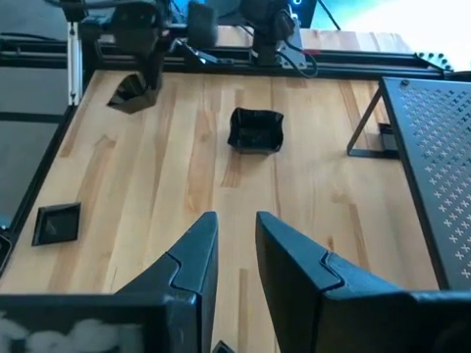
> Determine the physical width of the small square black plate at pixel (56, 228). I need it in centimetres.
6.0 cm.
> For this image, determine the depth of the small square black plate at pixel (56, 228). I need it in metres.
0.460 m.
